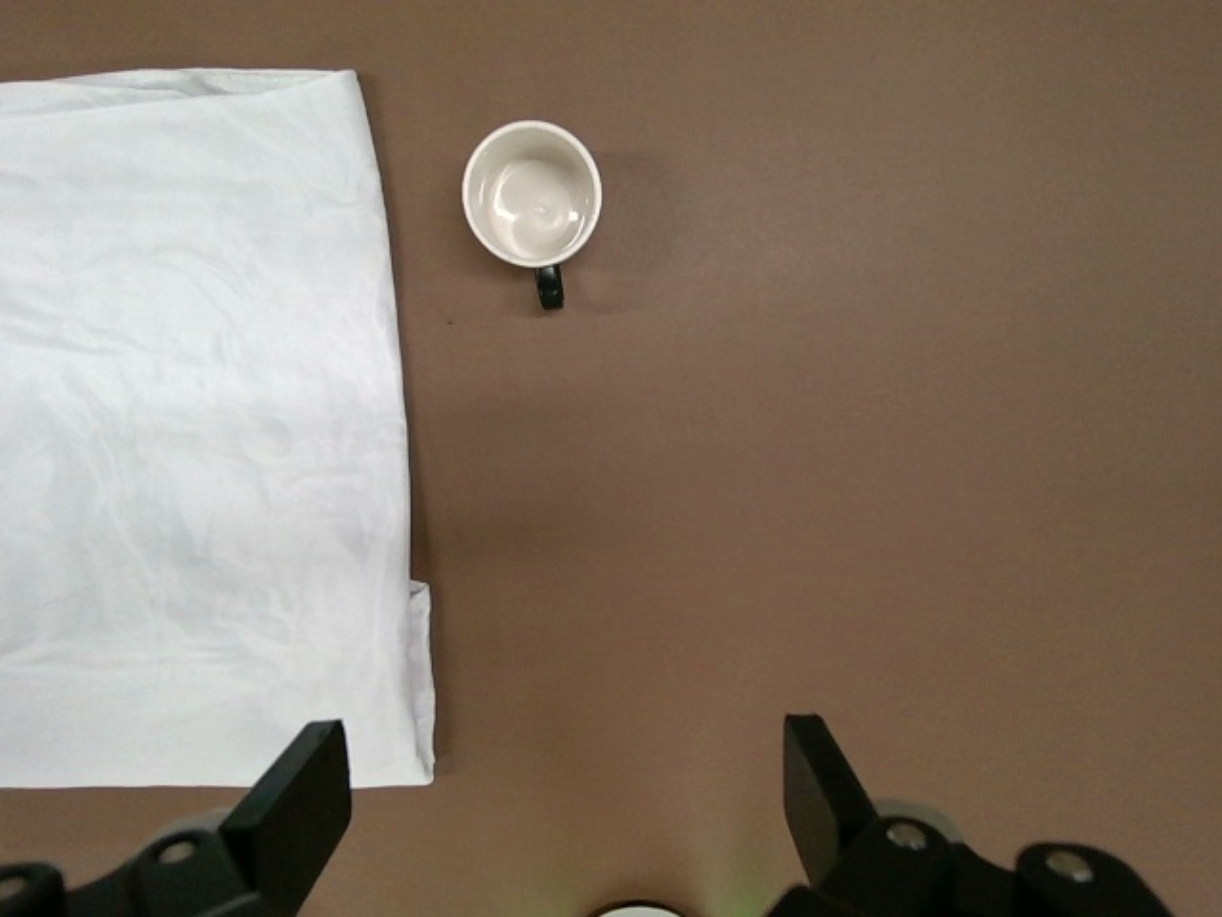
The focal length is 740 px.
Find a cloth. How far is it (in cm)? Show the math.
Position in the image: (210, 597)
Opposite edges: (216, 71), (216, 784)
Size in the image = 784 − 71 = 713 px
True size ≈ 59.6 cm
Distance = focal length × true size ÷ size in the image = 740 × 59.6 ÷ 713 = 61.9 cm
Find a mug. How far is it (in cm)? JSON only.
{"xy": [531, 186], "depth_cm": 57.3}
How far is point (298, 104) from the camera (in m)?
0.556
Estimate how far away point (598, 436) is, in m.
0.616
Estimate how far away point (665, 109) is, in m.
0.564
